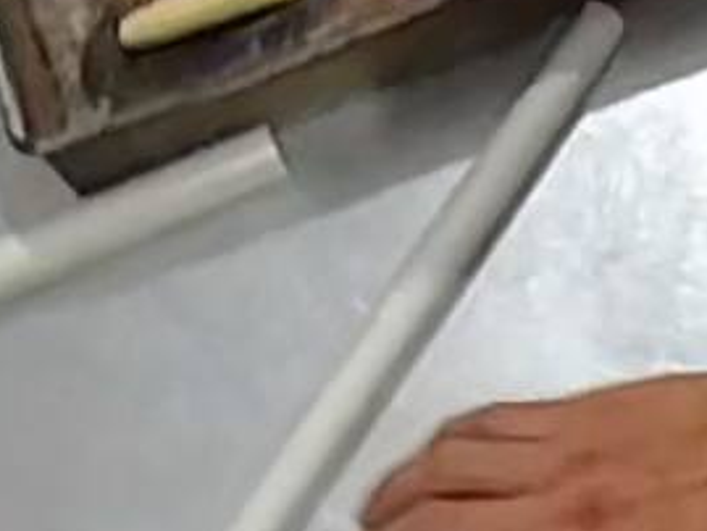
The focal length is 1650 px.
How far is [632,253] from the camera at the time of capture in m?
0.635

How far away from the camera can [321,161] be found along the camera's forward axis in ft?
2.192

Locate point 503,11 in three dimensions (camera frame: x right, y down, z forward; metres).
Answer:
(0.059, -0.101, 0.654)

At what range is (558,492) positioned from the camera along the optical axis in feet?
1.844

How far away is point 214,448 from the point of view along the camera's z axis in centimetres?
63.7

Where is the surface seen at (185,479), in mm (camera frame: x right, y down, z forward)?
(-61, 80, 637)

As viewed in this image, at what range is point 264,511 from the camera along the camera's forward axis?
614 millimetres

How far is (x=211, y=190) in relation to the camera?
2.161ft

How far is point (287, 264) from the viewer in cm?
64.9

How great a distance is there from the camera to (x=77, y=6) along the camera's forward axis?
0.704 metres

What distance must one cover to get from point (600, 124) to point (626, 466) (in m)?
0.154

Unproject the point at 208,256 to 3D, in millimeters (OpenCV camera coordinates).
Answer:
(-55, -4, 660)

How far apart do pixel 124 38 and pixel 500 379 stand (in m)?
0.214

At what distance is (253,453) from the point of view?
0.632 m
